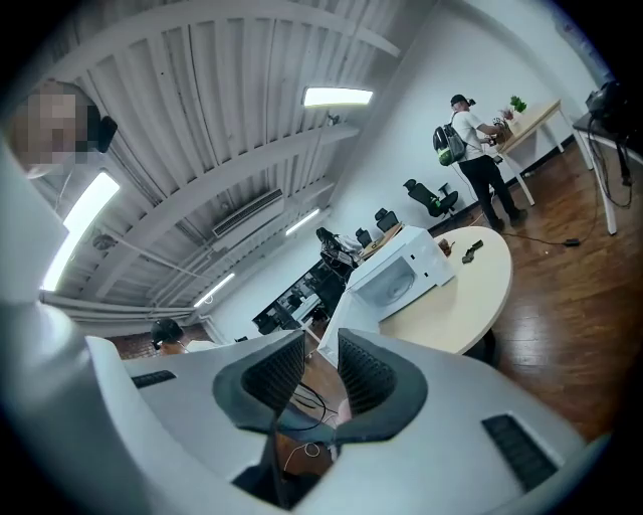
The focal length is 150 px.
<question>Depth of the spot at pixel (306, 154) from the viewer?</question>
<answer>8.9 ft or so.</answer>
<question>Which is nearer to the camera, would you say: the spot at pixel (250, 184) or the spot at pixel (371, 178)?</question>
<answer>The nearer one is the spot at pixel (250, 184).</answer>
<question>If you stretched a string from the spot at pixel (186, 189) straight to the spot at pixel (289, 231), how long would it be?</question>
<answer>Best guess: 9.2 ft.</answer>
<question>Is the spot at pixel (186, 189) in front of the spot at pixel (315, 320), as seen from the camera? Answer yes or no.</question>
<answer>Yes</answer>
